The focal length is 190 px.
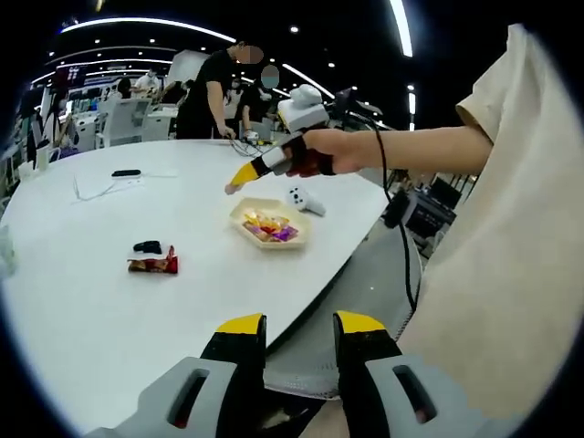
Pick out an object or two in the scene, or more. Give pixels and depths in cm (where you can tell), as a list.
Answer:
- white game controller [301, 199]: 63.0 cm
- red snack packet [153, 265]: 25.3 cm
- white round table [82, 301]

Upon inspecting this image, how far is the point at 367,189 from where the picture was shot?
1313mm

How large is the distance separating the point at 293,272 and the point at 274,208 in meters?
0.236

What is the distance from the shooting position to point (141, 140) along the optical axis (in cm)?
133.6

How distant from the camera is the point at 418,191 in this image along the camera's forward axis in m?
2.788

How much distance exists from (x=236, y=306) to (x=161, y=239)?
0.213m

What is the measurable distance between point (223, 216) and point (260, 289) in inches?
9.22

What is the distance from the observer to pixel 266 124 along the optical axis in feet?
5.487

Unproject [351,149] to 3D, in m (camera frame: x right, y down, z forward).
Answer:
(0.080, -0.109, 0.259)

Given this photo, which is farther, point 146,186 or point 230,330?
point 146,186

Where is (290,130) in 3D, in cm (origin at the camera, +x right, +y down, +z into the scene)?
(-0.9, -14.5, 27.3)

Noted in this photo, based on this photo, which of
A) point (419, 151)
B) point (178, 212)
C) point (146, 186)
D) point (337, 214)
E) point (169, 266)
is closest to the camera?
point (419, 151)

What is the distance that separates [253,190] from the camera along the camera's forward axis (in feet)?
2.189

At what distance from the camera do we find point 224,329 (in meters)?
0.084

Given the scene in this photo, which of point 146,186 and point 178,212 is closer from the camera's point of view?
point 178,212

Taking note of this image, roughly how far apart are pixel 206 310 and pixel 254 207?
334 millimetres

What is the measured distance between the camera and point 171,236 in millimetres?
344

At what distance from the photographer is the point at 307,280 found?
0.383m
